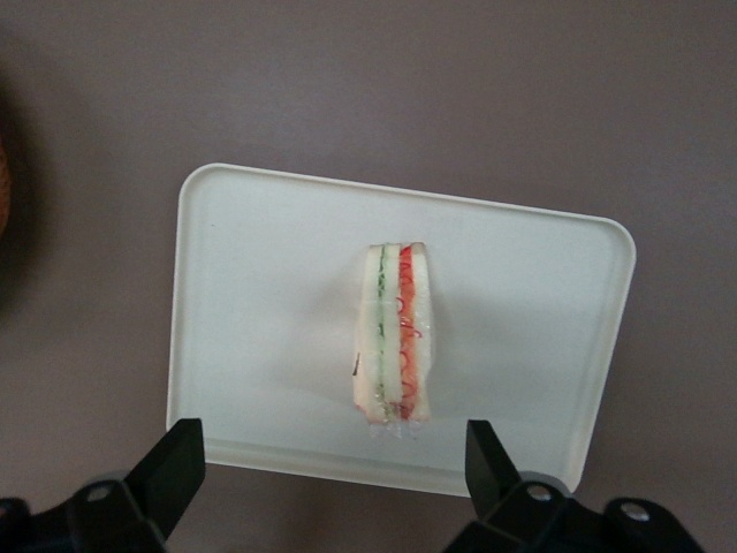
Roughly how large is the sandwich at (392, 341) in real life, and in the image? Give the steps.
True size ≈ 14.3 cm
Edge pixels: (392, 244), (392, 423)
Apparent size = 423 - 244 = 179 px
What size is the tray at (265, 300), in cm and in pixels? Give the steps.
True size ≈ 38.7 cm
Edge pixels: (173, 307), (608, 368)
Apparent size = √((608 - 173)² + (368 - 307)²) = 439 px
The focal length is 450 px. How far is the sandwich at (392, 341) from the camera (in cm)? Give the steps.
Distance from the camera = focal length × true size / apparent size = 450 × 14.3 / 179 = 35.9 cm
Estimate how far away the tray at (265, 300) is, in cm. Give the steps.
Distance from the camera = focal length × true size / apparent size = 450 × 38.7 / 439 = 39.7 cm
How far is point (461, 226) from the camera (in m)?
0.374
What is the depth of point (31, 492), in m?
0.425
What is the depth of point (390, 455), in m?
0.414
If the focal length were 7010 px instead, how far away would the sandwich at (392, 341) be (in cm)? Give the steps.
Distance from the camera = focal length × true size / apparent size = 7010 × 14.3 / 179 = 560.0 cm
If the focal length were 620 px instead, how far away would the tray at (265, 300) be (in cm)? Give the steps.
Distance from the camera = focal length × true size / apparent size = 620 × 38.7 / 439 = 54.7 cm
